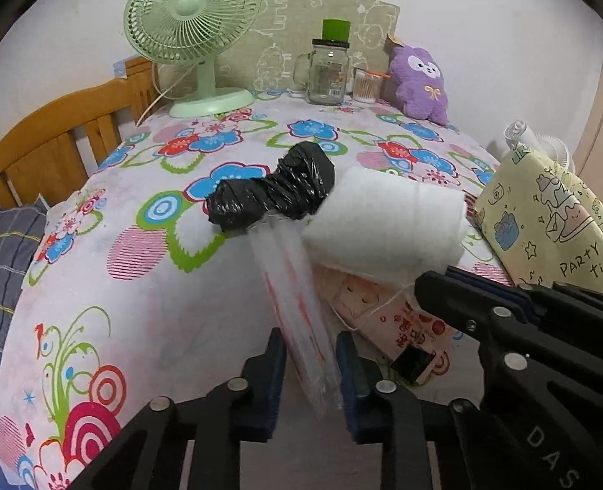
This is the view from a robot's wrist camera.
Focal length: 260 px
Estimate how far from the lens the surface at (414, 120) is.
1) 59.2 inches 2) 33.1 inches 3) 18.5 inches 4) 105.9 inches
3
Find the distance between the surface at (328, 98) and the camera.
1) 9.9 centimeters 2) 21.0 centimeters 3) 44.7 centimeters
3
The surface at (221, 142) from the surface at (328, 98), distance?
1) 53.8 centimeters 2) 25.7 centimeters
2
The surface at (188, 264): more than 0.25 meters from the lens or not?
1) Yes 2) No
2
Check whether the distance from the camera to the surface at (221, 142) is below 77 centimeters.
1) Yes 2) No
1
